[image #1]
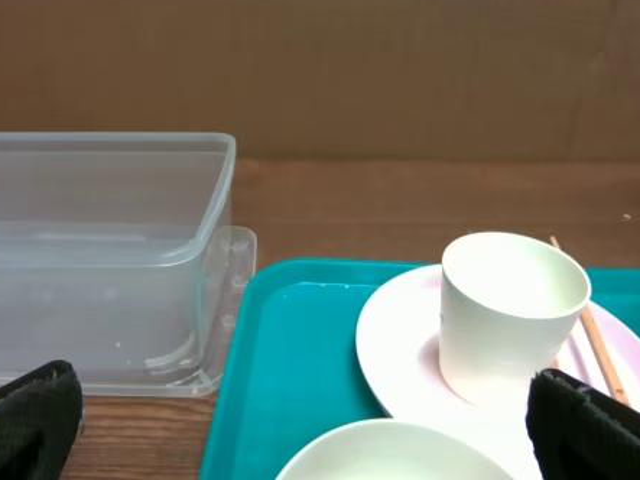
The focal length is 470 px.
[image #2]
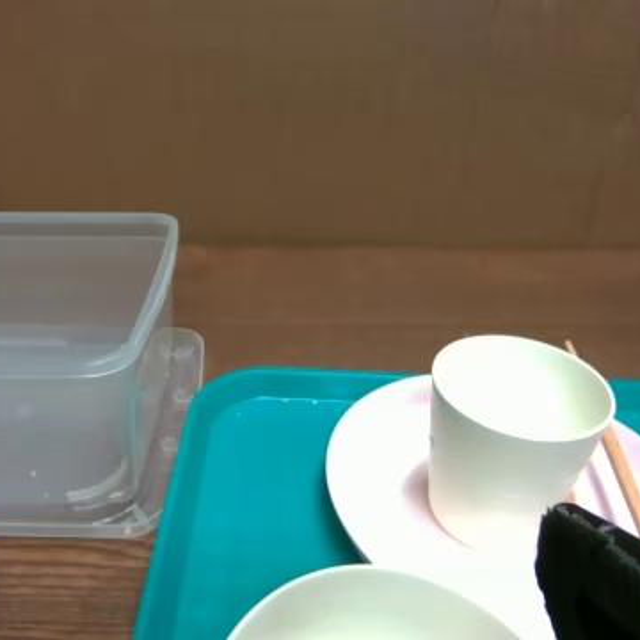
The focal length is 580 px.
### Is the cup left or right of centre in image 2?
Right.

